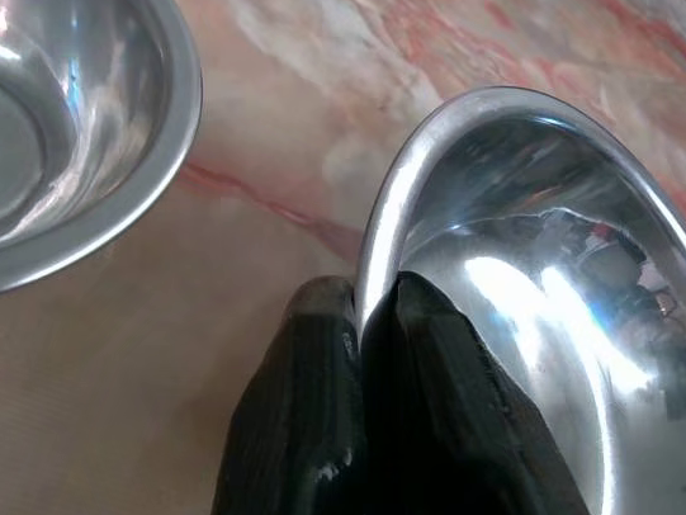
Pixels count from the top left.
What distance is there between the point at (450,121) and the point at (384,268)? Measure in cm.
4.2 cm
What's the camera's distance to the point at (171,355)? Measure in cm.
12.4 cm
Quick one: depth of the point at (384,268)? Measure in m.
0.089 m
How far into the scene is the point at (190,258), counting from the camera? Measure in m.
0.139 m
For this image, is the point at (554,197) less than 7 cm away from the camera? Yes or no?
no
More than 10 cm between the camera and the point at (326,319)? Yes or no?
no
